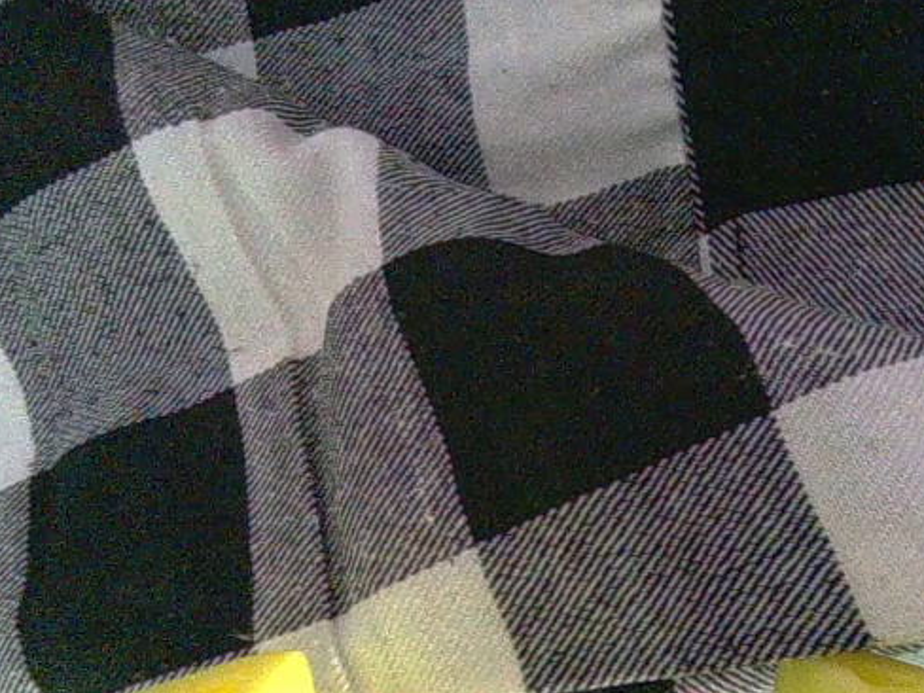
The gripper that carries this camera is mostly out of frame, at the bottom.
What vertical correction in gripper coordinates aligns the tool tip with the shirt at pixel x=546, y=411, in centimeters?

2.9 cm up

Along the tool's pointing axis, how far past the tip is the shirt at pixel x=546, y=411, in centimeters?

About 1.9 cm

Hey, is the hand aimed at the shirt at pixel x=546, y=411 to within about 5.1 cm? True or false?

True

